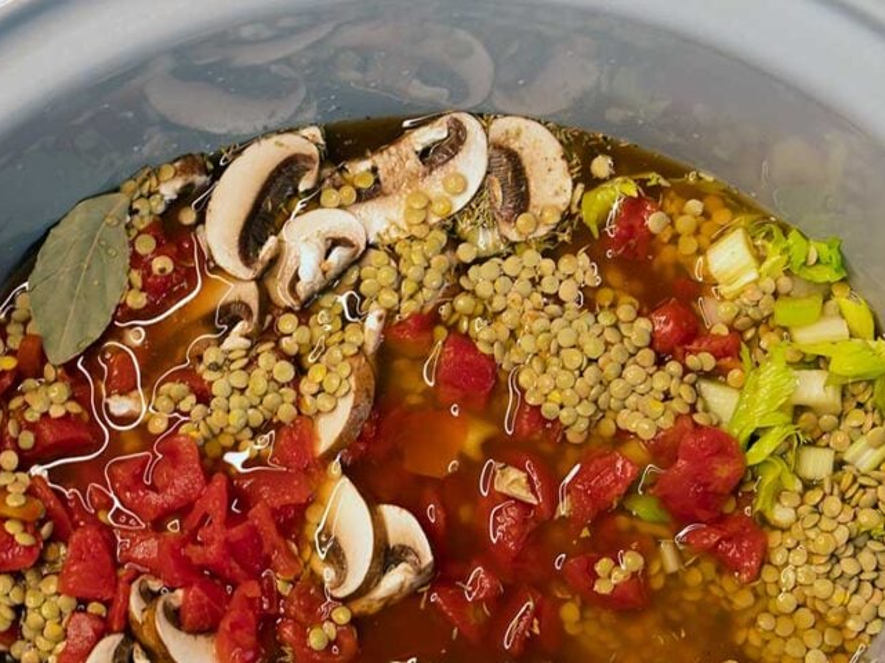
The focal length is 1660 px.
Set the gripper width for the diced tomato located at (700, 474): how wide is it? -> About 2.0 centimetres.
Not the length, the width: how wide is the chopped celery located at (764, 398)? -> Somewhere near 1.3 centimetres.
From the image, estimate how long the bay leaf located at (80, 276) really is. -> I make the bay leaf located at (80, 276) about 4.4 centimetres.
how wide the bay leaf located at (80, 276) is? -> I'd say 2.3 centimetres.
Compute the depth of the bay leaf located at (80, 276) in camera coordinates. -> That's 41.2 centimetres.
